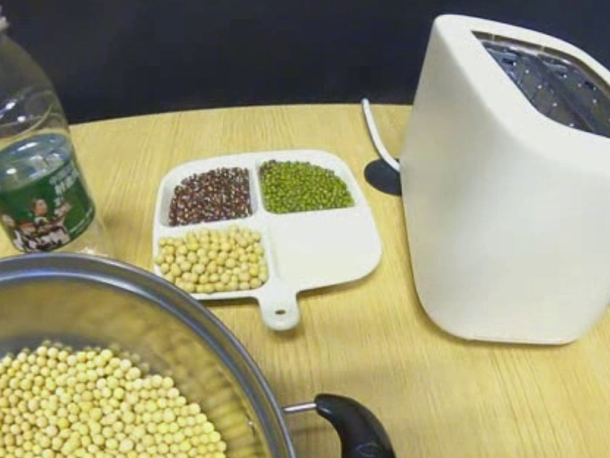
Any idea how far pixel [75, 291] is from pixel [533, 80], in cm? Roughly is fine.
31 centimeters
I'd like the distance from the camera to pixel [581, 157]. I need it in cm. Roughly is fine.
18 centimeters
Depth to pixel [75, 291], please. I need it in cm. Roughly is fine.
23 centimeters
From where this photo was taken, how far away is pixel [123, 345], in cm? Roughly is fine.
24 centimeters
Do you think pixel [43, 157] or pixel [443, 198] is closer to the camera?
pixel [43, 157]
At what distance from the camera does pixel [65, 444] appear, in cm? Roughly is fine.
21 centimeters
